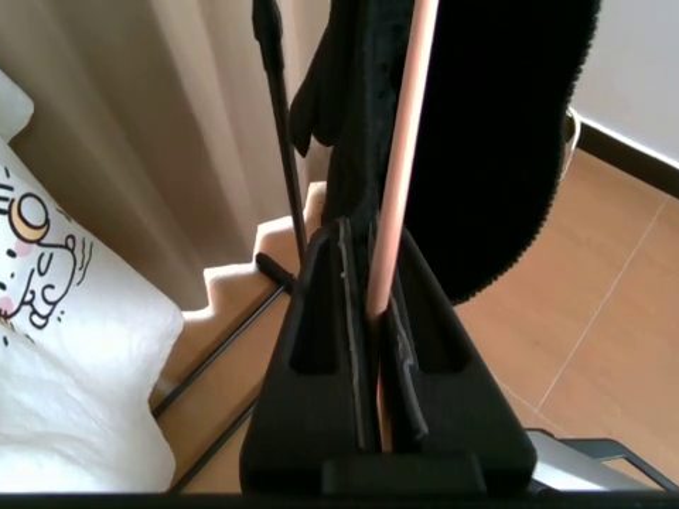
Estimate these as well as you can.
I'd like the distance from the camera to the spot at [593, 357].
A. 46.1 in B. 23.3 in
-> A. 46.1 in
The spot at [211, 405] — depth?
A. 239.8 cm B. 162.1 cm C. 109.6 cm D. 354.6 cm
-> C. 109.6 cm
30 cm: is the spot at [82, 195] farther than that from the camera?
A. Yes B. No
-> A. Yes
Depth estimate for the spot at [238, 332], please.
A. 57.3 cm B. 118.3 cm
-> B. 118.3 cm
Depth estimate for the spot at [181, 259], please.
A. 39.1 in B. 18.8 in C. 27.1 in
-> A. 39.1 in
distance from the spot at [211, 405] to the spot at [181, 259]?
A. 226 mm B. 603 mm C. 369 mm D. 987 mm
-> C. 369 mm
